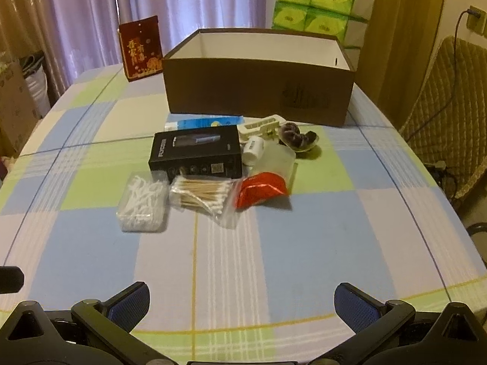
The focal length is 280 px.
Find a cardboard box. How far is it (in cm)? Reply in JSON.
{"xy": [210, 151], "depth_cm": 37.5}
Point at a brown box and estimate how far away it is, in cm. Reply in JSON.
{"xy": [296, 76], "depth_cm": 42.6}
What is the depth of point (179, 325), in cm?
26.1
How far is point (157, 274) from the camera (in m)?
0.300
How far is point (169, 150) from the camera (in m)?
0.380
